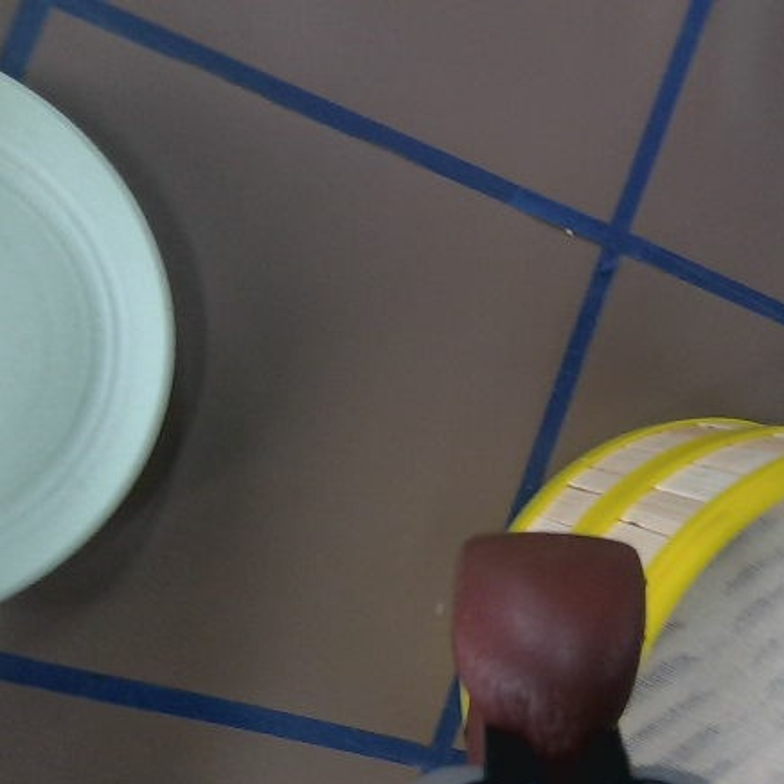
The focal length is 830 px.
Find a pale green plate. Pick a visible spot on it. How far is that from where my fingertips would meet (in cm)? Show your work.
Where the fingertips would meet: at (543, 733), depth ≈ 16.0 cm
Pale green plate: at (36, 328), depth ≈ 30.3 cm
Forward = object depth − fingertip depth = 30.3 − 16.0 = 14.3 cm
Right of the fingertips ≈ -17.5 cm
Down from the fingertips ≈ -9.6 cm
Total distance = √(forward² + right² + down²) = √(14.3² + (-17.5)² + (-9.6)²) = 24.6 cm
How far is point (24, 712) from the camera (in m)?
0.31
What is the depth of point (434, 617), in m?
0.35
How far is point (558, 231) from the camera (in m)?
0.36
